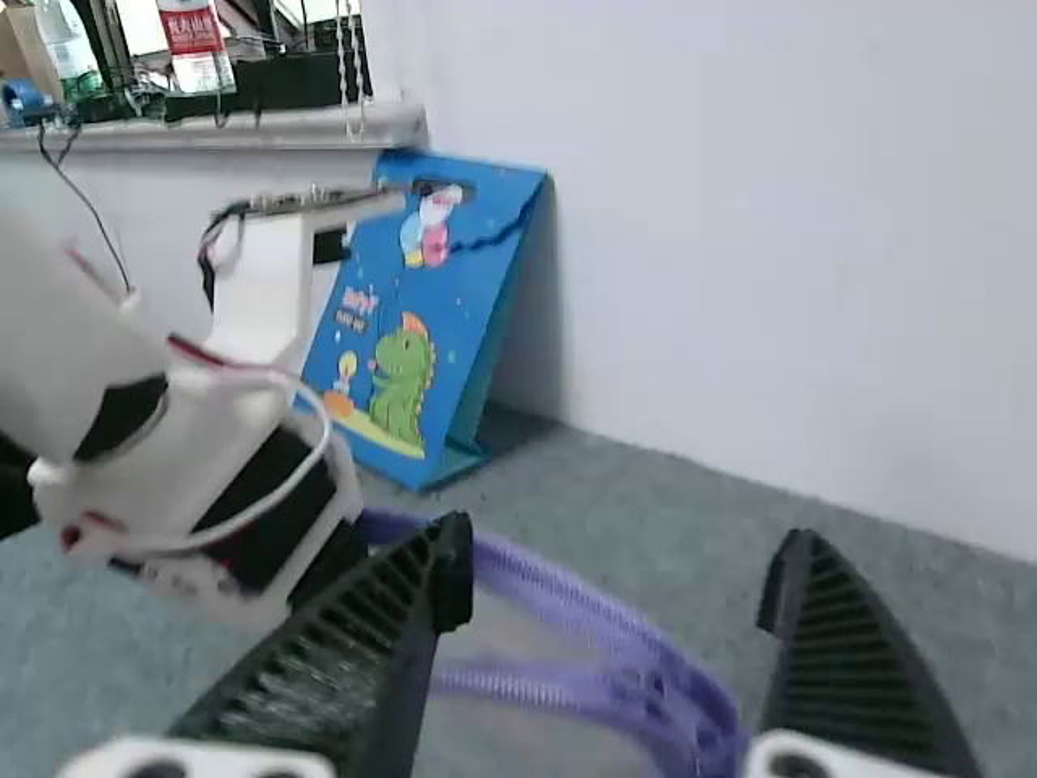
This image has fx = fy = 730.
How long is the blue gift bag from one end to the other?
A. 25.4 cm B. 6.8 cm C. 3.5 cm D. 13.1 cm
A. 25.4 cm
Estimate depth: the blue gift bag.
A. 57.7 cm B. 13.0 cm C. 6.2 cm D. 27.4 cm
A. 57.7 cm
